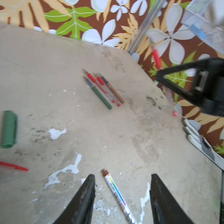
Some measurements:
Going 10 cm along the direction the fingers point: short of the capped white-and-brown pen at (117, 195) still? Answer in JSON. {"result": false}
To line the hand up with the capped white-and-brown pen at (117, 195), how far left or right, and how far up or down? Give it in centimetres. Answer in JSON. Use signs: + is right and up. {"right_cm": -1.0, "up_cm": -13.6}
